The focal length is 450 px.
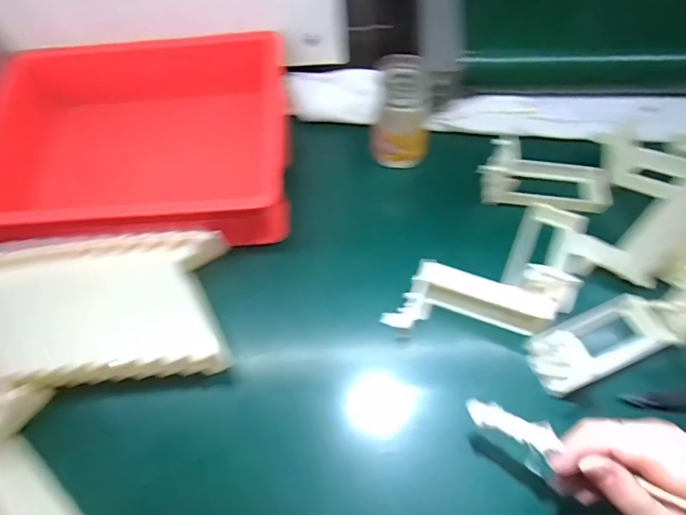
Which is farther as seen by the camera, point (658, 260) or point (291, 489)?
point (291, 489)

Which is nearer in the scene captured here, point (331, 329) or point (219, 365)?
point (219, 365)

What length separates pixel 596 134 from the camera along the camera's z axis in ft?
1.662

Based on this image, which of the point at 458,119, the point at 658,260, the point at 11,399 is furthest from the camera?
the point at 458,119

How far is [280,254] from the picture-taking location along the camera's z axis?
1.916 feet

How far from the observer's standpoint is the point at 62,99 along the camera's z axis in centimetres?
54.1

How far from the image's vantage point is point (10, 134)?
0.512 metres

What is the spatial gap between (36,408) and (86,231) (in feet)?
0.594

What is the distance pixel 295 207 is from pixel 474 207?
0.225 meters

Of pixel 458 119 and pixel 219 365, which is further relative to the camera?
pixel 458 119

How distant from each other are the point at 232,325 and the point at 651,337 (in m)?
0.450

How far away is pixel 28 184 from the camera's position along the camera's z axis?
49.9 centimetres

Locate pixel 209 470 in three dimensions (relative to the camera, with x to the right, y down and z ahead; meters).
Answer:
(-0.148, 0.237, 0.504)

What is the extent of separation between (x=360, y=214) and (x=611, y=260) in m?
0.289

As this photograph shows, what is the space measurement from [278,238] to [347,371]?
0.664ft

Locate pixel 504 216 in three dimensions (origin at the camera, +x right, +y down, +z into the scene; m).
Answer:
(0.187, -0.048, 0.524)

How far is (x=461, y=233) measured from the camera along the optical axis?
1.827 feet

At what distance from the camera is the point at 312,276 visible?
0.595 meters

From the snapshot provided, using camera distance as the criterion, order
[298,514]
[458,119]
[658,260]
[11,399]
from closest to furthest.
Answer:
[11,399] < [658,260] < [298,514] < [458,119]

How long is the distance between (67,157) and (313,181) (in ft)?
0.944

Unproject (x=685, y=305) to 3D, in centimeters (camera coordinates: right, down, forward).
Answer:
(31.3, 4.4, 41.4)

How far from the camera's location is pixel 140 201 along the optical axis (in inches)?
19.56

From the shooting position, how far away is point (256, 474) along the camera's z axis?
1.715ft
